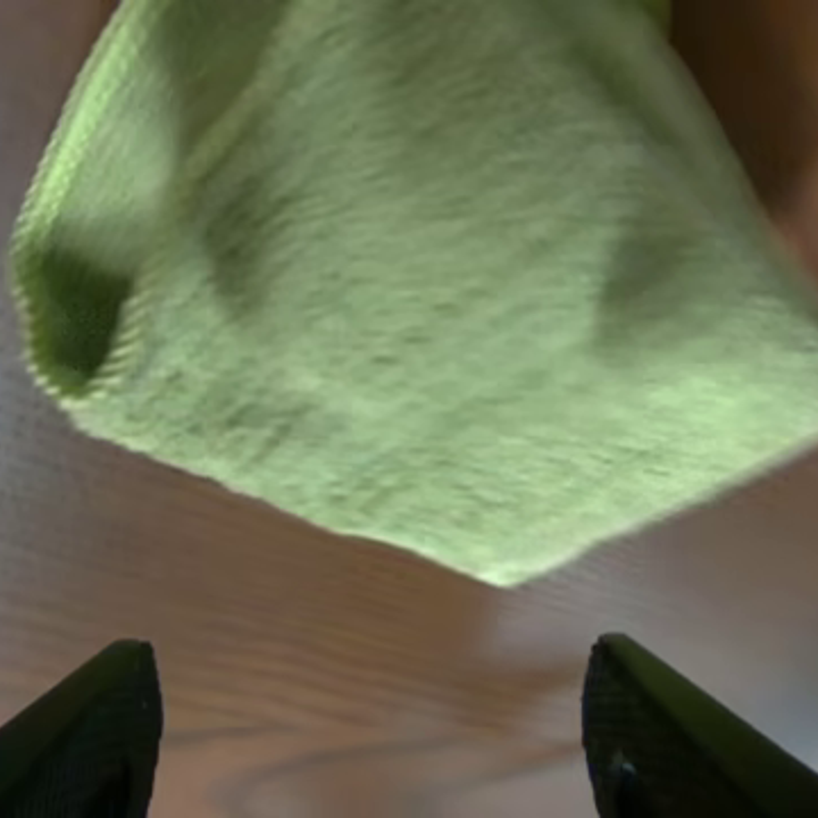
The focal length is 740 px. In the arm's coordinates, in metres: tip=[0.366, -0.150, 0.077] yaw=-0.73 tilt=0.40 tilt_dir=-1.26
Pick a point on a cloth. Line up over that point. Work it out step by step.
Cloth: pixel (410, 287)
Spot straight below the gripper: (253, 421)
Offset right in the picture ≈ 0.025 m
Offset up in the picture ≈ 0.029 m
Picture right, in the arm's axes = (cos(yaw), sin(yaw)) = (cos(-0.73), sin(-0.73)) = (0.745, -0.667)
Picture up, in the arm's axes = (-sin(yaw), cos(yaw)) = (0.667, 0.745)
Move = offset right · picture right + offset up · picture up = 0.025 · (0.745, -0.667) + 0.029 · (0.667, 0.745) = (0.038, 0.005) m
New position = tip + move = (0.366, -0.150) + (0.038, 0.005) = (0.404, -0.145) m
Length of the move = √(0.038² + 0.005²) = 0.038 m
Lined up before the move (within 0.02 m)? 0.038 ≥ 0.02, so no
